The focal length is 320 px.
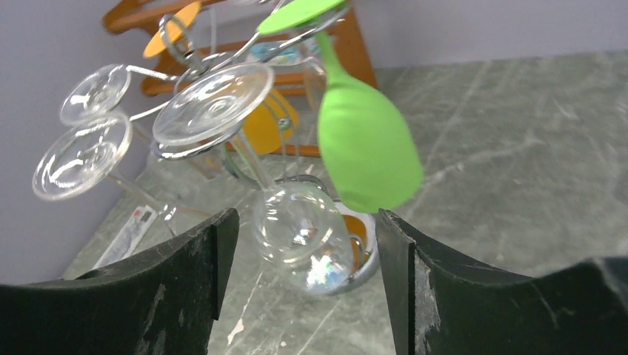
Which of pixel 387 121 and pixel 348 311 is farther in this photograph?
pixel 348 311

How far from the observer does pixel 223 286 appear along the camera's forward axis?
0.12 m

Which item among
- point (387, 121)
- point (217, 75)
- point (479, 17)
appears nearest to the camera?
point (217, 75)

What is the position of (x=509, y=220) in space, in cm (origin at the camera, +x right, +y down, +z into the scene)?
(24.6, 5.8, 41.4)

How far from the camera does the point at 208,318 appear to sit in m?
0.11

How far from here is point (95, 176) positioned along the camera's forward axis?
184 millimetres

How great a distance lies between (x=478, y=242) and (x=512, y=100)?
260 mm

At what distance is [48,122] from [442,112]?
806 mm

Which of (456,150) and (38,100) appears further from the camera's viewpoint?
(38,100)

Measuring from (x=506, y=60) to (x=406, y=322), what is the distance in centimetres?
63.0

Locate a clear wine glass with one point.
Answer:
(300, 237)

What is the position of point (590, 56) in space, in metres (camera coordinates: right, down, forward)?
(0.439, -0.194, 0.515)

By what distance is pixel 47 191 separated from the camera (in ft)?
0.62

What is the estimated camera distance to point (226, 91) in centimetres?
17.8

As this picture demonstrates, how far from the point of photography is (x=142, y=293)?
68 millimetres

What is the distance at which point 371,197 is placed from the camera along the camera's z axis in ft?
0.93

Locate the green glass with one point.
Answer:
(366, 148)

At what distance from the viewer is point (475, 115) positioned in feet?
1.75

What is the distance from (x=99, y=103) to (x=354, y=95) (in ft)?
0.70
